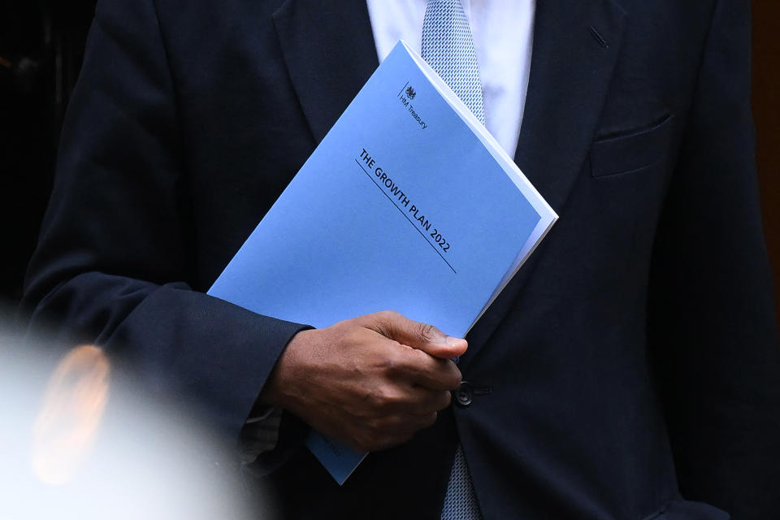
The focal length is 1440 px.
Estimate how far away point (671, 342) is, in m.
1.616
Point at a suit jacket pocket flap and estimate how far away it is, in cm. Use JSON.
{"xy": [631, 149], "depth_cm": 146.4}
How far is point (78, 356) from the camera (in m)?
1.398
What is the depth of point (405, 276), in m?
1.299
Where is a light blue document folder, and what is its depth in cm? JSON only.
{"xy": [391, 220], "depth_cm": 129.6}
